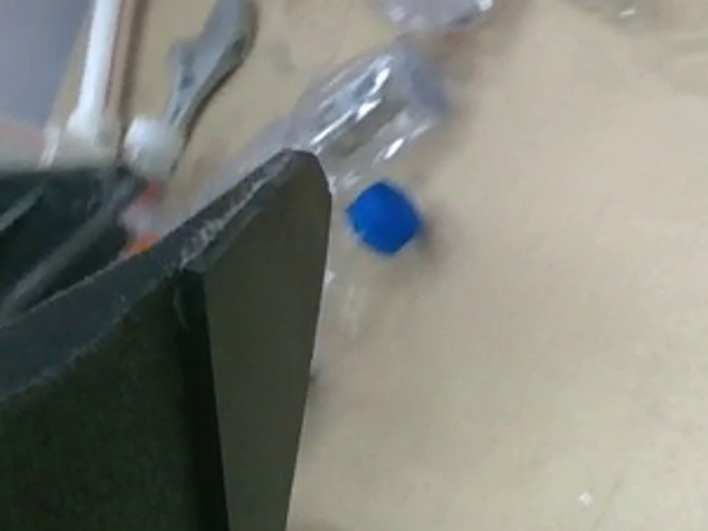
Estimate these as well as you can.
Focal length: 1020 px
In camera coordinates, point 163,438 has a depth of 9.5 cm.
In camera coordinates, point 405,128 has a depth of 54.0 cm.
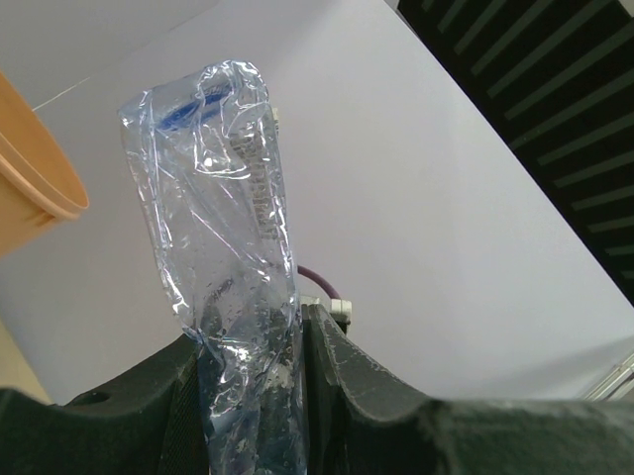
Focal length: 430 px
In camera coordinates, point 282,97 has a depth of 82.6 cm.
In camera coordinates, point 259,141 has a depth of 11.7 cm.
